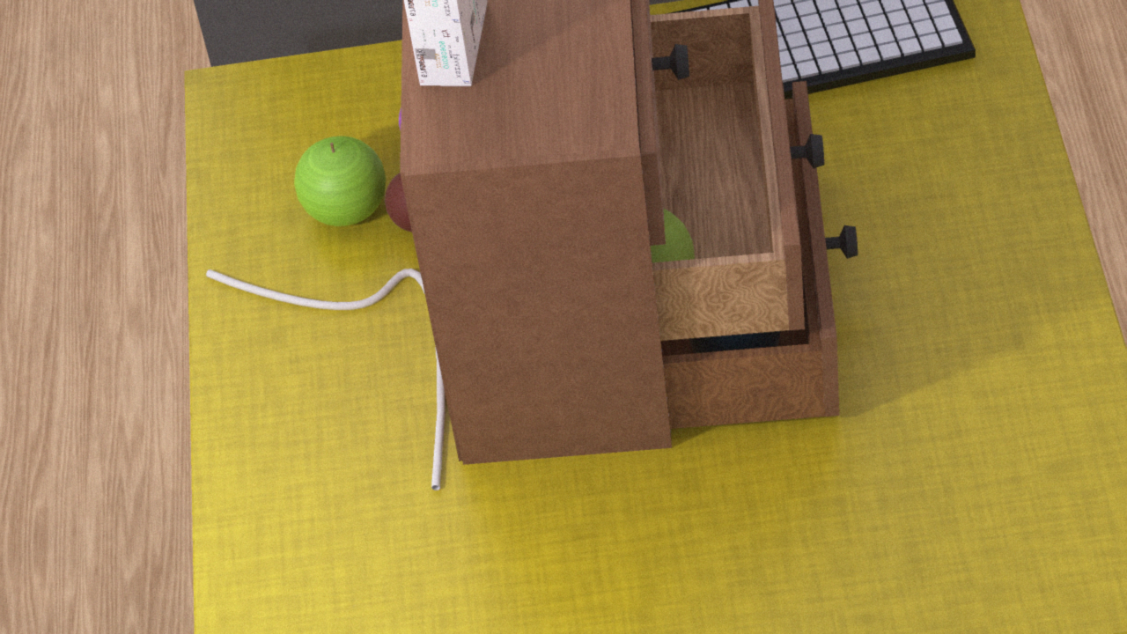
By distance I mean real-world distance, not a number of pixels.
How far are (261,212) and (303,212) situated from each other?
0.037 meters

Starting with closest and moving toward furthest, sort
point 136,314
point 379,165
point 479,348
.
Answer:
point 479,348 → point 379,165 → point 136,314

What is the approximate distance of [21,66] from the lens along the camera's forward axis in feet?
12.217

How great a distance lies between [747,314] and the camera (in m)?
2.156

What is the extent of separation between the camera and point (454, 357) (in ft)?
7.099

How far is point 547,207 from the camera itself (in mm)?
2038

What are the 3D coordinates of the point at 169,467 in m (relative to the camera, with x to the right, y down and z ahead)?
(-0.459, 0.175, 3.255)

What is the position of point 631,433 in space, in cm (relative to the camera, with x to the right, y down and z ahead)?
(5.5, 9.4, 224.2)

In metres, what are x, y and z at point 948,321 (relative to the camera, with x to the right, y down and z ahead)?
(0.319, 0.004, 2.316)

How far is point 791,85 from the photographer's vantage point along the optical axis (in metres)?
2.492

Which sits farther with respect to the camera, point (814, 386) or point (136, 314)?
point (136, 314)

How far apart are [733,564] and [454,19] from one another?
487 mm

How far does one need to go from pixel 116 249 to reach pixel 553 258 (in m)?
1.513

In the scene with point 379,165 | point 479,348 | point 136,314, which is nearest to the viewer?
point 479,348

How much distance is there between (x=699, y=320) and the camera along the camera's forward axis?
216.0cm

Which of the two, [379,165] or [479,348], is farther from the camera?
[379,165]

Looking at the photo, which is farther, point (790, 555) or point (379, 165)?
point (379, 165)

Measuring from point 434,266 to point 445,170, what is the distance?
102 millimetres

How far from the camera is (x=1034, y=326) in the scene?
230.4 centimetres

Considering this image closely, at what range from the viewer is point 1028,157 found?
2.427 metres

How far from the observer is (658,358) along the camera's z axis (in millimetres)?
2172

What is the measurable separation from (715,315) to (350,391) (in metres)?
0.347

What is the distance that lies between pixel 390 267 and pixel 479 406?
248mm
